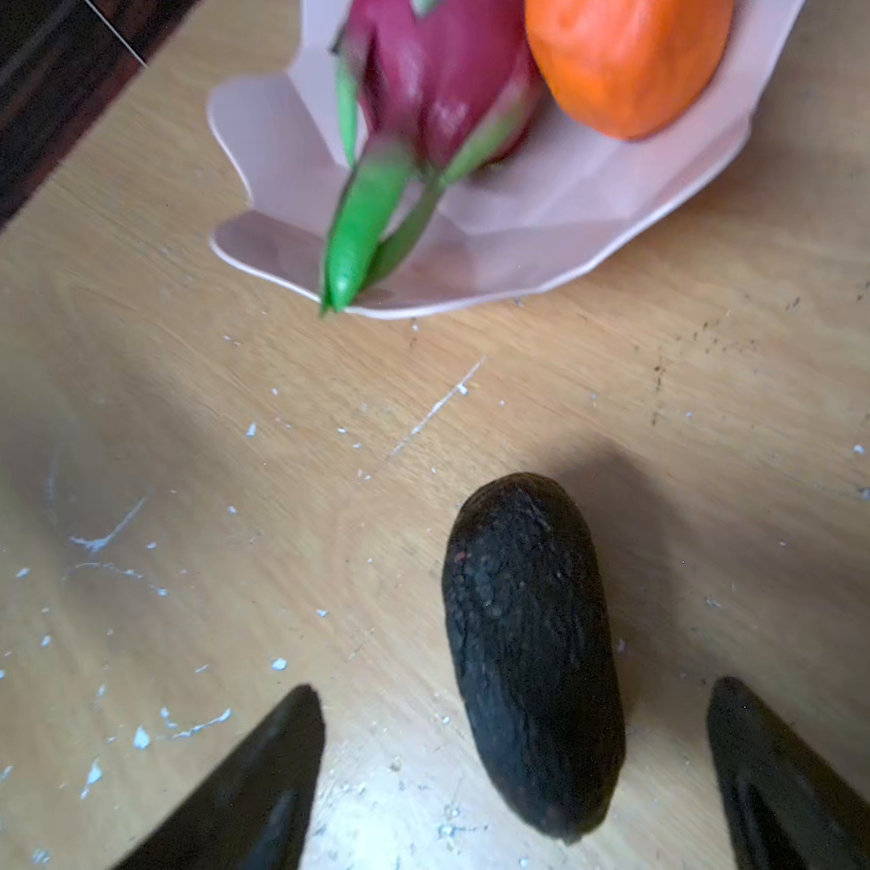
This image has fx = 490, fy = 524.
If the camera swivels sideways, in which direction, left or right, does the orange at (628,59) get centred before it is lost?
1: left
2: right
2
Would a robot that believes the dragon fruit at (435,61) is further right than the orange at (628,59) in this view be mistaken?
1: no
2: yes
2
